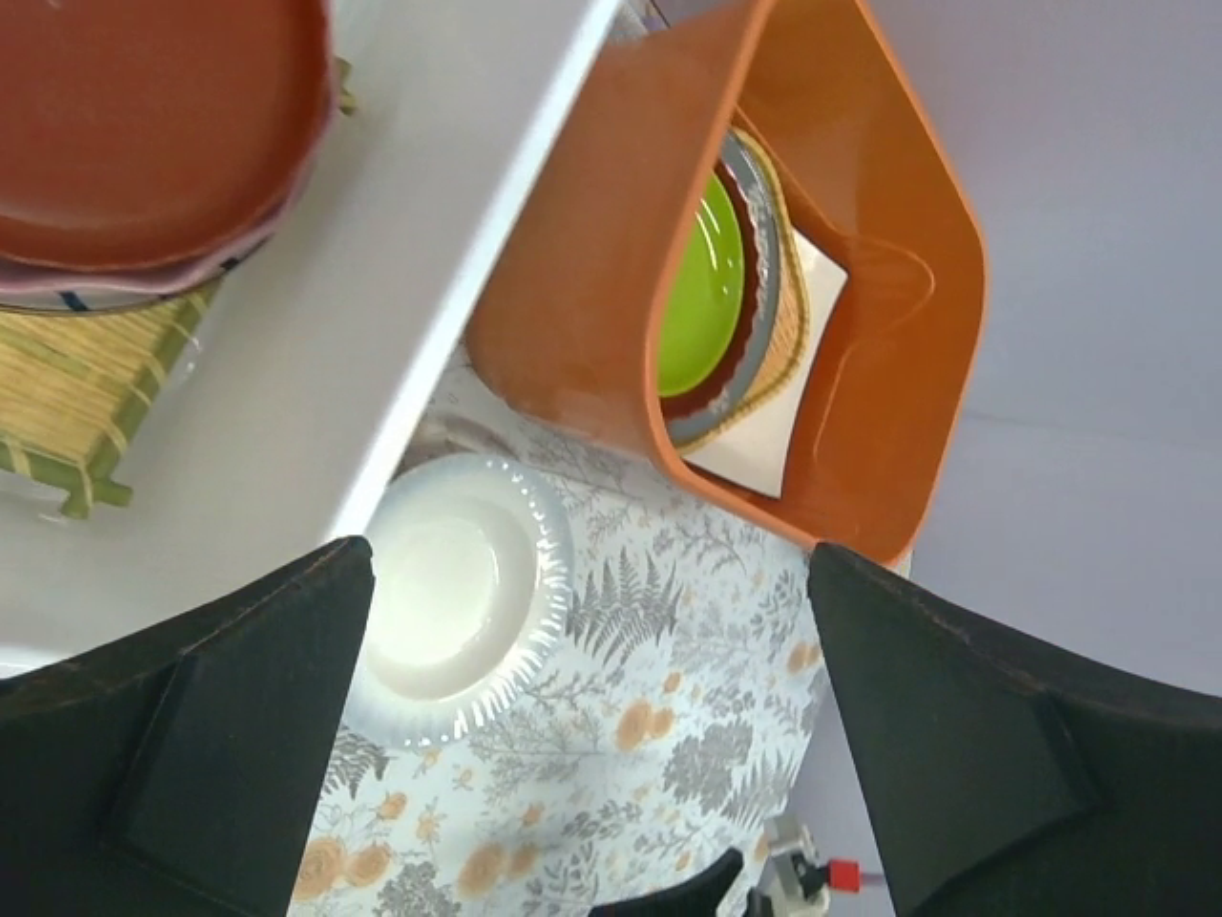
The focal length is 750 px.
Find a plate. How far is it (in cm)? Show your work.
Position in the image: (468, 535)
Opposite edges: (447, 741), (483, 457)
Size in the image = √((483 − 447)² + (741 − 457)²) = 286 px
Real size ≈ 17.7 cm
Depth = focal length × real size ÷ size in the image = 750 × 17.7 ÷ 286 = 46.4 cm
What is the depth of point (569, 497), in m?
0.55
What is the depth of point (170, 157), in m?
0.27
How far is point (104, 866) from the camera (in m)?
0.07
